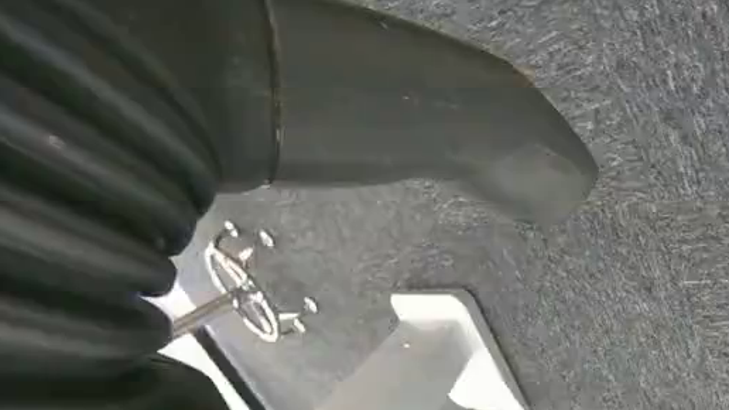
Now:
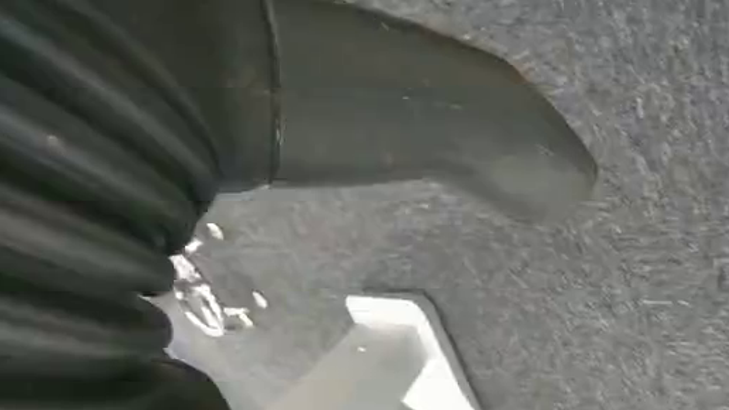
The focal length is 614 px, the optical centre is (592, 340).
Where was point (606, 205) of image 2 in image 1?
[641, 185]
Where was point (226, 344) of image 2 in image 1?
[282, 349]
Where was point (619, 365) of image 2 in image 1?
[662, 350]
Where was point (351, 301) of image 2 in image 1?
[395, 300]
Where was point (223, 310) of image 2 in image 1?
[277, 316]
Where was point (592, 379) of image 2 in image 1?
[635, 366]
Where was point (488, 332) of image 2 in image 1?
[529, 323]
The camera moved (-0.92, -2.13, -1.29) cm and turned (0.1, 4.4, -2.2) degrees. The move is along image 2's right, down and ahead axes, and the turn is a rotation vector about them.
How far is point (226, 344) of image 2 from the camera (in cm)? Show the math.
Same point in image 1: (282, 349)
Lens distortion: small
With the camera's turn undone = (282, 349) rotated by (-0.1, -4.4, 2.2) degrees = (220, 337)
Disparity in y = 337 - 344 = -7 px, too small to triangulate
Depth ≈ 198.7 cm
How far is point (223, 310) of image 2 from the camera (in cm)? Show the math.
Same point in image 1: (277, 316)
Lens distortion: small
With the camera's turn undone = (277, 316) rotated by (-0.1, -4.4, 2.2) degrees = (216, 303)
Disparity in x = 216 - 223 = -7 px, too small to triangulate
Depth ≈ 178.4 cm
